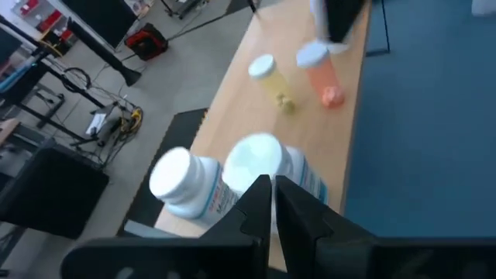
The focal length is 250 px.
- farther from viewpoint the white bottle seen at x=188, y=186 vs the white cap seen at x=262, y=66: the white cap
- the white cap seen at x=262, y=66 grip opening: 1.0 in
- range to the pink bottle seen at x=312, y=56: 7.9 in
